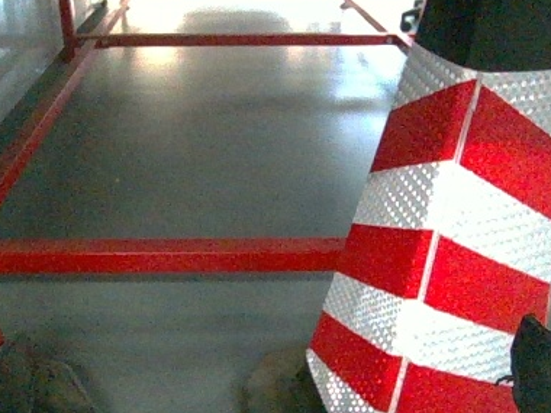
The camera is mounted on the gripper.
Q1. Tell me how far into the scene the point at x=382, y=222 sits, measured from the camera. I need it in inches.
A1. That's 22 in.

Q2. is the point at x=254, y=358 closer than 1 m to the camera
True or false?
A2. true

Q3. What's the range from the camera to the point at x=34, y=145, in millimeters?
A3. 1219 mm from the camera.

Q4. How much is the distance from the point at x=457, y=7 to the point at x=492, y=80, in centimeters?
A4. Somewhere around 6 cm.

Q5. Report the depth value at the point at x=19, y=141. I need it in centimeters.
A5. The point at x=19, y=141 sits about 120 cm away.

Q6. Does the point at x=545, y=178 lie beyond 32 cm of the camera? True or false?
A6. true

